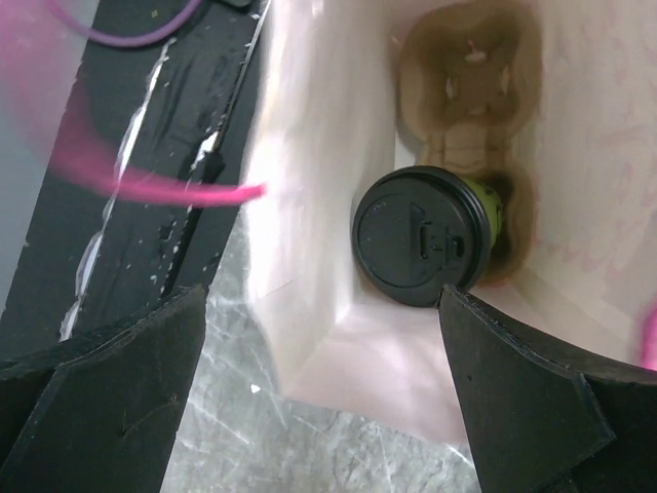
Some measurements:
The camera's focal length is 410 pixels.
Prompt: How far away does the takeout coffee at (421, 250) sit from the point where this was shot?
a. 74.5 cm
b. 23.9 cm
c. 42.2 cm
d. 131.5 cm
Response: b. 23.9 cm

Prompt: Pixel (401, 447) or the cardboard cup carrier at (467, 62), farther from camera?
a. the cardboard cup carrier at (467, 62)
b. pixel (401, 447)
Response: b. pixel (401, 447)

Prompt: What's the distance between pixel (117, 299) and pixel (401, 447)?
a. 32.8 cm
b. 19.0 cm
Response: a. 32.8 cm

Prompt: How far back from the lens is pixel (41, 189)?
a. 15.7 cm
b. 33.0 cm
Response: b. 33.0 cm

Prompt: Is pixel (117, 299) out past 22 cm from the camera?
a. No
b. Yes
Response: b. Yes

